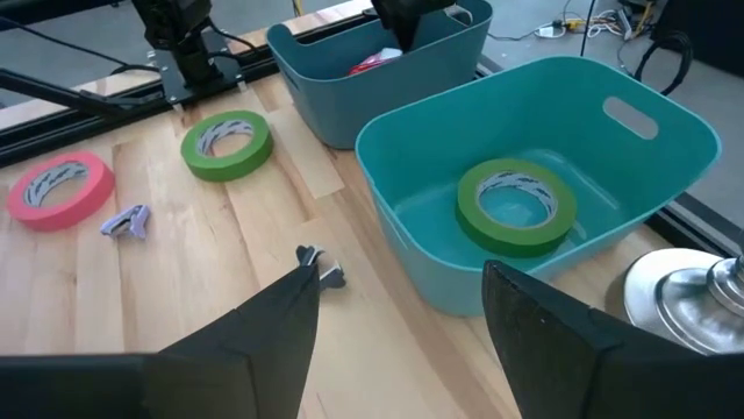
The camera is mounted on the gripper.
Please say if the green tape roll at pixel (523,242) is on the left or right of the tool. Right
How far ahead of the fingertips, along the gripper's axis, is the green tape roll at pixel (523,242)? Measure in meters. 0.234 meters
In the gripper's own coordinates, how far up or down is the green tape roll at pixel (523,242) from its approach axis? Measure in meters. 0.100 meters down
